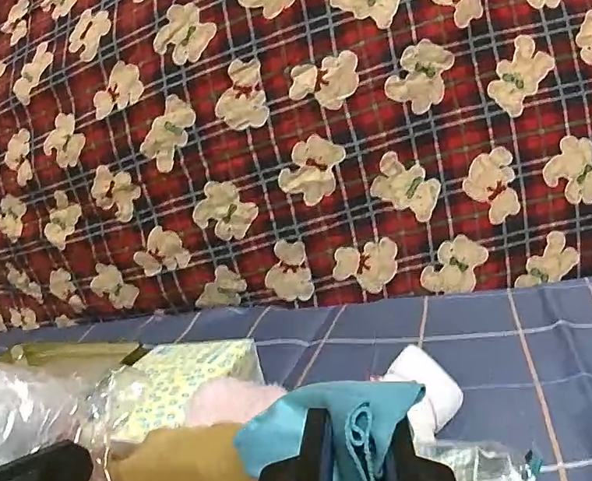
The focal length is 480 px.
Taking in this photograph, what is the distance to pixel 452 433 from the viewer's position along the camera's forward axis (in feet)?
0.866

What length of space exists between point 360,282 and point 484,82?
10.21 inches

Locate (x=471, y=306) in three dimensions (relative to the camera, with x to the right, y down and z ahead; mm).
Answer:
(176, 64, 454)

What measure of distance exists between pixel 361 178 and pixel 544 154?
0.638 feet

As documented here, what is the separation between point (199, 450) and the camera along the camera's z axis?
5.92 inches

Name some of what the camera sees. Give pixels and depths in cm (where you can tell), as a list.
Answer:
- teal cloth (345,426): 10.1 cm
- white roll (431,381)
- red plaid bear cloth (345,75): 46.7 cm

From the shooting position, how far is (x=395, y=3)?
0.438 m

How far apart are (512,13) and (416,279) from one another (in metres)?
0.310

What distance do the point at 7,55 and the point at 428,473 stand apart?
736 mm

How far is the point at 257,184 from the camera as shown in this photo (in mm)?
519

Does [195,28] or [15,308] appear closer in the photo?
[195,28]

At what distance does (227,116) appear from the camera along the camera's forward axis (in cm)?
50.3

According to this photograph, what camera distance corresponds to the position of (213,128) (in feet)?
1.672

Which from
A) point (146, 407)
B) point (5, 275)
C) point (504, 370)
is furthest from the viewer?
point (5, 275)

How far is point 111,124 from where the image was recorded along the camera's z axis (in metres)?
0.532

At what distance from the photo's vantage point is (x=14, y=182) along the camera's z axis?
0.598m

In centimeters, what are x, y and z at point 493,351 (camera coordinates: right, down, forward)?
(15.8, 8.8, 35.5)

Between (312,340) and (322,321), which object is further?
(322,321)
